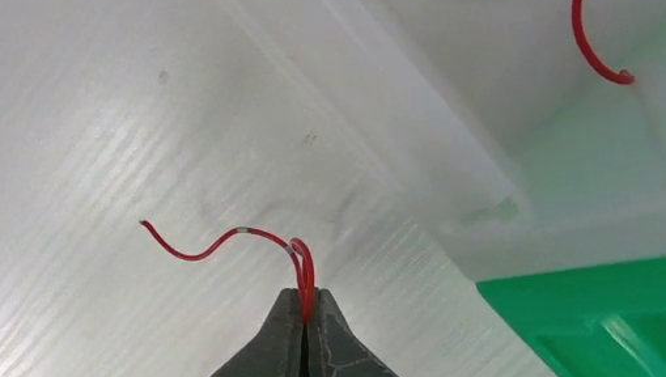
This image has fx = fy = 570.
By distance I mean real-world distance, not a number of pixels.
the spot at pixel x=237, y=177 / the spot at pixel x=75, y=32 distance: 6 centimetres
depth reading for the spot at pixel x=75, y=32: 15 centimetres
camera-to-spot at pixel x=569, y=161 distance: 12 centimetres
the spot at pixel x=455, y=339 depth (from camera): 17 centimetres
